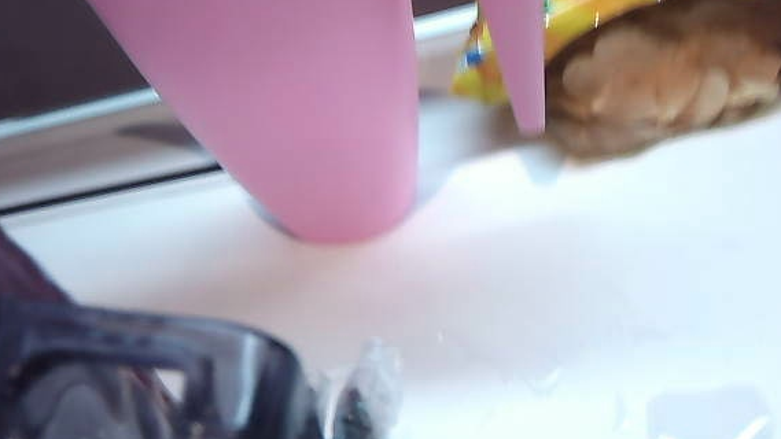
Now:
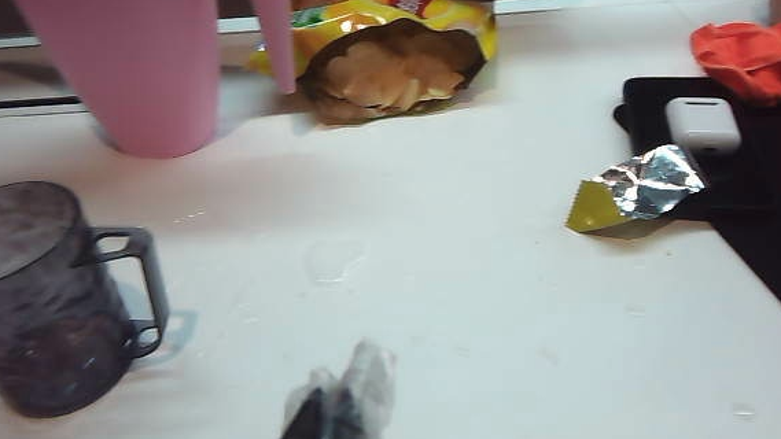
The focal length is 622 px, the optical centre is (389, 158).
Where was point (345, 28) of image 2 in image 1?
[597, 15]
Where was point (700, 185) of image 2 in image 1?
out of view
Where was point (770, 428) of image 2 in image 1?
out of view
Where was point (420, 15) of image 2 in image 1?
out of view
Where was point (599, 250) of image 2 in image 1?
out of view
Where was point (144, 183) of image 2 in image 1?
[339, 288]
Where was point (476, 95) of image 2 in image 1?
out of view
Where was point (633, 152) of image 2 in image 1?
out of view
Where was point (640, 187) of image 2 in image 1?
out of view
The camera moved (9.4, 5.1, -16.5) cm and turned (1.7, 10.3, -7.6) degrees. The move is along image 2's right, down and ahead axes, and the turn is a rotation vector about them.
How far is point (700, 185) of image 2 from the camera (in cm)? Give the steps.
Same point in image 1: out of view, so can't triangulate
Depth by eye ≈ 39.0 cm
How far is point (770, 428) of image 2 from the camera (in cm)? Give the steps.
Same point in image 1: out of view, so can't triangulate
Depth by eye ≈ 28.7 cm
